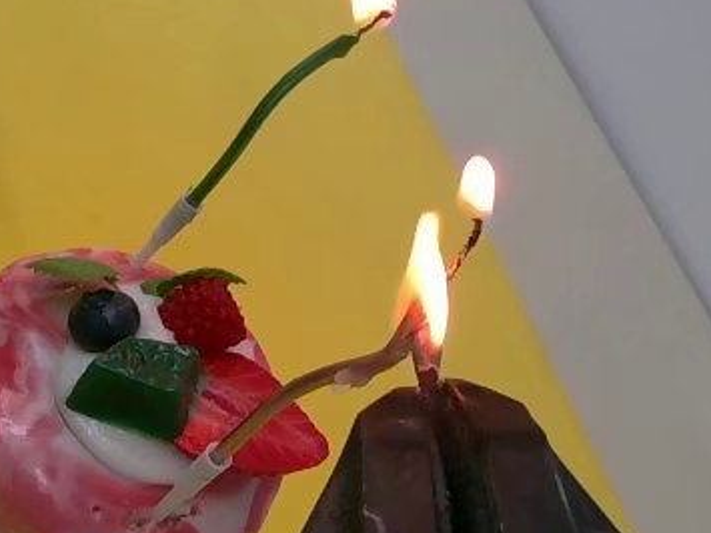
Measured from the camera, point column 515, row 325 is 0.422 m away.
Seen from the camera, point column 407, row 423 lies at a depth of 0.080 m.
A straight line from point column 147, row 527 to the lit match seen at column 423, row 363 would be 0.075 m long.
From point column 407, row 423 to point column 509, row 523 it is 0.017 m.
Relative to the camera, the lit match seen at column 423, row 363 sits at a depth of 0.109 m.
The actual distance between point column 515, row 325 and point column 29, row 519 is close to 0.315 m.
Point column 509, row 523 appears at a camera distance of 0.066 m.
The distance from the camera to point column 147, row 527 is 0.151 m.
